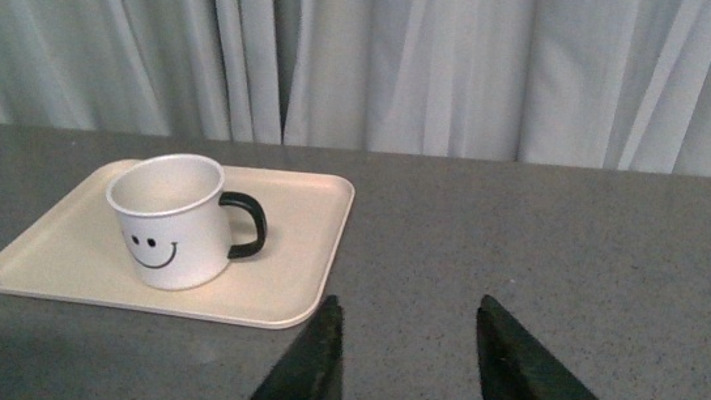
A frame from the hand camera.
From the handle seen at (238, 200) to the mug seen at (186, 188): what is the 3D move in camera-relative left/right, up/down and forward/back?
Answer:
left by 5.7 centimetres, up by 1.0 centimetres, forward by 4.1 centimetres
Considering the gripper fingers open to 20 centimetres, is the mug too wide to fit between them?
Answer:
no
